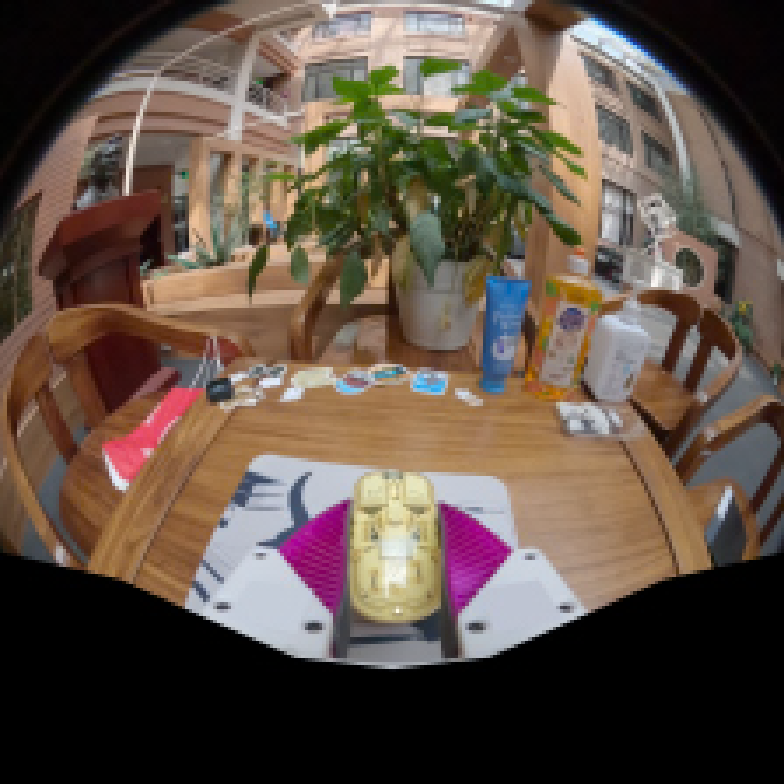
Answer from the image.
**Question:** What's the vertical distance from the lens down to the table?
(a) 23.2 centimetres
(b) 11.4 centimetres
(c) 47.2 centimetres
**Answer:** (a) 23.2 centimetres

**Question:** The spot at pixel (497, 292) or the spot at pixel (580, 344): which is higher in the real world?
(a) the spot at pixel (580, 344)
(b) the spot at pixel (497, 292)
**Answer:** (b) the spot at pixel (497, 292)

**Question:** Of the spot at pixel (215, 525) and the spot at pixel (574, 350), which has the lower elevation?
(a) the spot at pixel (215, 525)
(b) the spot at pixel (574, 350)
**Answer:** (a) the spot at pixel (215, 525)

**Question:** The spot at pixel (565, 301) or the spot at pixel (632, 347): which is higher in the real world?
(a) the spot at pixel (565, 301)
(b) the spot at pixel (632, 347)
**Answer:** (a) the spot at pixel (565, 301)

